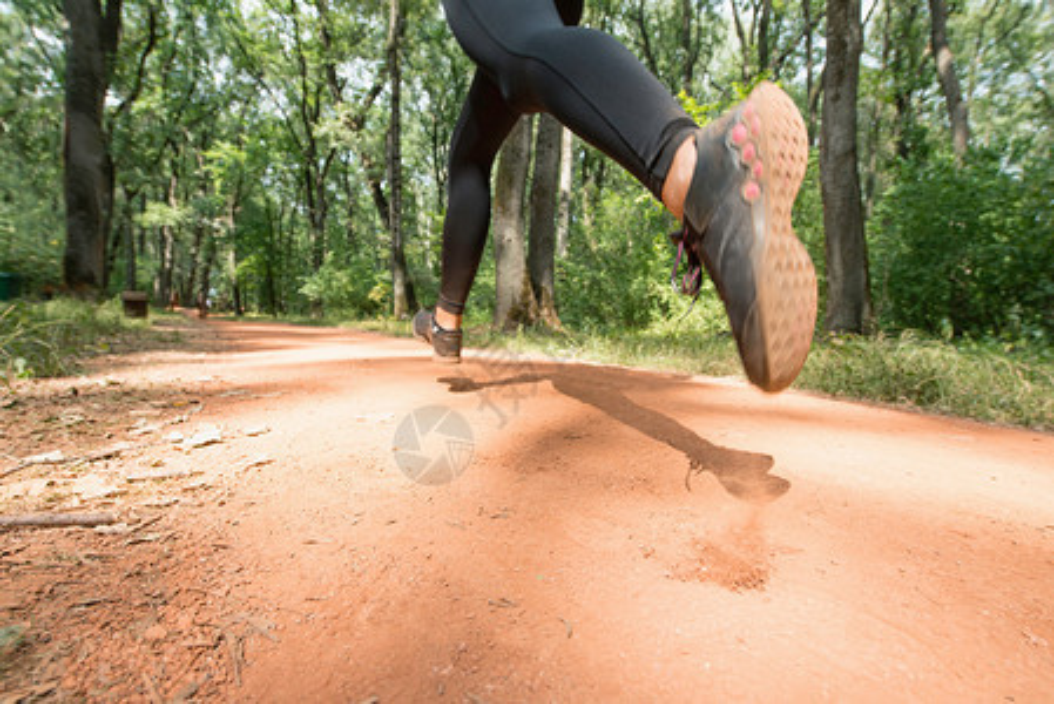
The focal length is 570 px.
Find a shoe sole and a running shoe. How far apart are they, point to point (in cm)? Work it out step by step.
Shoe sole: pixel (782, 242), depth: about 47.6 cm
Running shoe: pixel (754, 233), depth: about 46.9 cm
Gap in the image plane: about 2.7 cm
Depth gap = 47.6 - 46.9 = 0.7 cm
Straight-line distance = sqrt(gap in the image plane^2 + depth gap^2) = sqrt(2.7^2 + 0.7^2) = 2.8 cm
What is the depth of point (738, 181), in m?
0.48
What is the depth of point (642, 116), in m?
0.51
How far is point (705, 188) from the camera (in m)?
0.49
